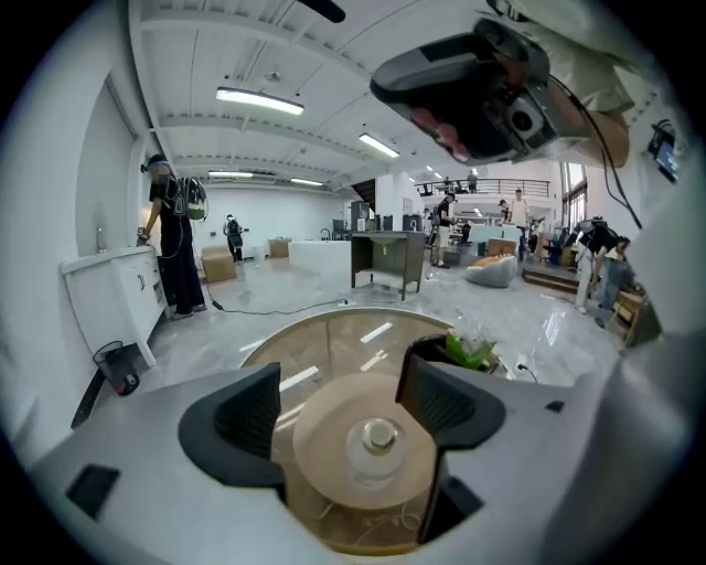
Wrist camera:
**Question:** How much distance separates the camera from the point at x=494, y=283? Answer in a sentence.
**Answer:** Looking through the camera, the point at x=494, y=283 is about 2.28m away.

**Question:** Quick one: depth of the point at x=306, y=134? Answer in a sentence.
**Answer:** From the viewpoint of this photo, the point at x=306, y=134 is 2.93m away.

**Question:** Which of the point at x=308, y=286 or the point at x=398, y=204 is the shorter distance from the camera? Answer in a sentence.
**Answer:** From the camera's viewpoint, the closer of the point at x=308, y=286 and the point at x=398, y=204 is the point at x=308, y=286.

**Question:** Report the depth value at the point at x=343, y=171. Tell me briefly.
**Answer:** The point at x=343, y=171 is at a depth of 5.29m.

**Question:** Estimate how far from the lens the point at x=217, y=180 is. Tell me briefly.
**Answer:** The point at x=217, y=180 lies at roughly 4.00m from the camera.

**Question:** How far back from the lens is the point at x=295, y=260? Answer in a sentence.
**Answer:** The z-distance from the camera to the point at x=295, y=260 is 4.01m.

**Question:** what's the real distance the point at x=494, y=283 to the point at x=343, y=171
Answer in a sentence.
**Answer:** Taking depth into account, the point at x=494, y=283 and the point at x=343, y=171 are 5.66m apart.

